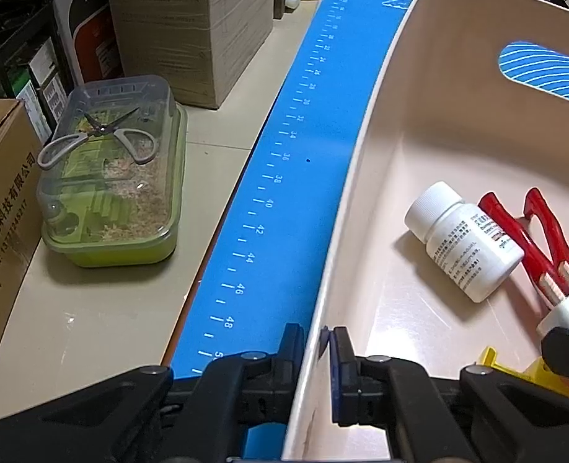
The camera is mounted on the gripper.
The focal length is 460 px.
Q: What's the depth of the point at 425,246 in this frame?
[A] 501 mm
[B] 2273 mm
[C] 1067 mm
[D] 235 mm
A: D
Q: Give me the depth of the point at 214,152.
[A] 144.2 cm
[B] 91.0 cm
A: B
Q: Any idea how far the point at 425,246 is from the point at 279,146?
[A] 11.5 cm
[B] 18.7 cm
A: A
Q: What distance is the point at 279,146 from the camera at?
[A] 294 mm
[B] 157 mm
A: A
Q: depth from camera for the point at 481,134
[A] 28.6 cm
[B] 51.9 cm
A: A
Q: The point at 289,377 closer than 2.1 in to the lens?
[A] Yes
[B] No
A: B
